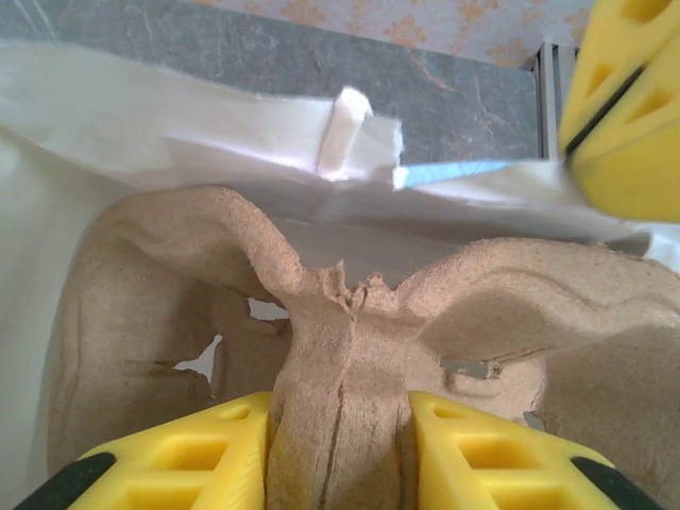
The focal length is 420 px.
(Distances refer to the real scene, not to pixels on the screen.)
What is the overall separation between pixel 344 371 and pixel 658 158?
6.0 cm

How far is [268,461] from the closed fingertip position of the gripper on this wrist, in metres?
0.024

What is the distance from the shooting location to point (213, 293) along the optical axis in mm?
129

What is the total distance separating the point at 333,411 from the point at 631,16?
8.6cm

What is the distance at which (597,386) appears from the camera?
0.123m

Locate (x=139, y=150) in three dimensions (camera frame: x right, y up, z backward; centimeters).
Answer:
(-4.2, 2.3, -8.9)

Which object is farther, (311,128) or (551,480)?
(311,128)

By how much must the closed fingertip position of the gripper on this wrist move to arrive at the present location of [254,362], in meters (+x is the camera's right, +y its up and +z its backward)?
(-0.025, 0.003, -0.029)

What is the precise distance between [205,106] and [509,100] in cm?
48.9

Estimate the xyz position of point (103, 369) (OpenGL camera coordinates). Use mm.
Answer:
(-65, -32, -117)

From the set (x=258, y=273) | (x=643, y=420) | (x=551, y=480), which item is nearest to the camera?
(x=551, y=480)

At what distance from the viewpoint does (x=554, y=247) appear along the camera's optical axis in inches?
3.36

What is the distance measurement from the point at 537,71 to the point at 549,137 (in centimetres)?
12.1

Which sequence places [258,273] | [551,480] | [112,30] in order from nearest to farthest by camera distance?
[551,480], [258,273], [112,30]

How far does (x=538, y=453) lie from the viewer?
6.4 centimetres

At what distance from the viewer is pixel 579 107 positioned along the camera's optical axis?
0.073 meters

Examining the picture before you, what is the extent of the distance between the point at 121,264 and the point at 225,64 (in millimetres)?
430

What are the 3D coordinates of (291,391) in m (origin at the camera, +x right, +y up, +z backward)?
(-0.008, -0.024, -0.075)

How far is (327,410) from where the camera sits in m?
0.071

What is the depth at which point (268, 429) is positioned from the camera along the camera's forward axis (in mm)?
77

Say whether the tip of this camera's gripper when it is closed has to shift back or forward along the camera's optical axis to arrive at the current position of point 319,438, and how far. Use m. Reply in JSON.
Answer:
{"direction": "back", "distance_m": 0.024}

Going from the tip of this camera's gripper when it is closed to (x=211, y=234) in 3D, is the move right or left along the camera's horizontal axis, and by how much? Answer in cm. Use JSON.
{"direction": "left", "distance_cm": 2.8}

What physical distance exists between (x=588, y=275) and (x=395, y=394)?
0.164ft

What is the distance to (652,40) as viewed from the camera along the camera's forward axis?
6.4 cm

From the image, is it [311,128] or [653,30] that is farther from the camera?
[311,128]

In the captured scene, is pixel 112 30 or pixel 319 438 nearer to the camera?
pixel 319 438

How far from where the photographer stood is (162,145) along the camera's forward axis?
0.087 m
